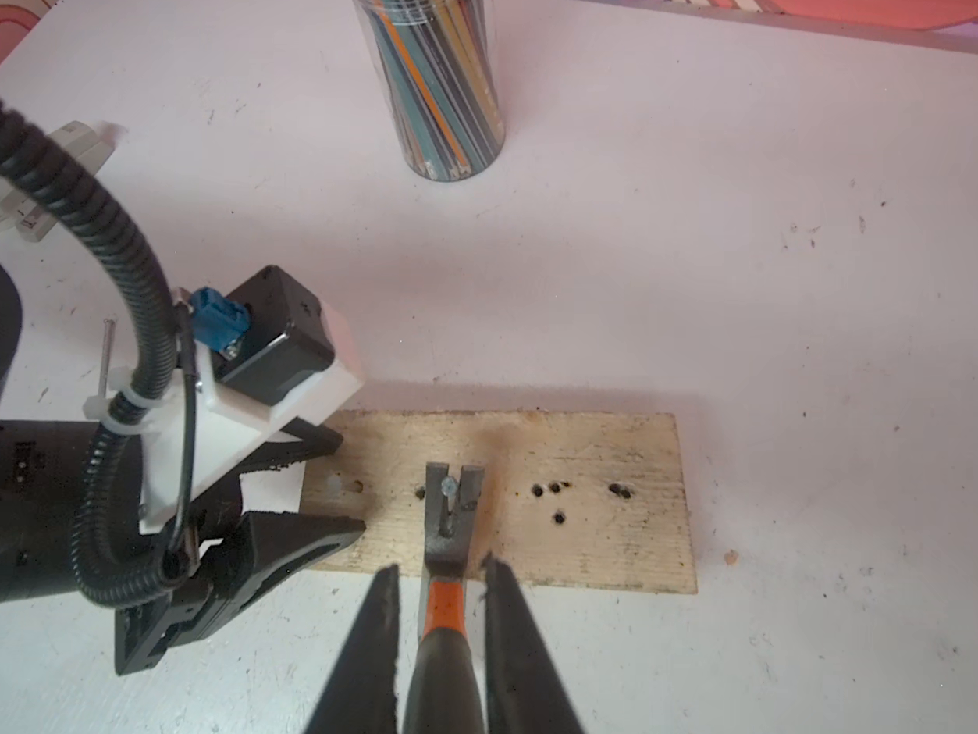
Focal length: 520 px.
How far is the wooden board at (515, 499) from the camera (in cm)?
27.0
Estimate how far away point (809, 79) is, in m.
0.395
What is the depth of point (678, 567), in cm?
24.6
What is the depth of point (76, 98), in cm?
53.3
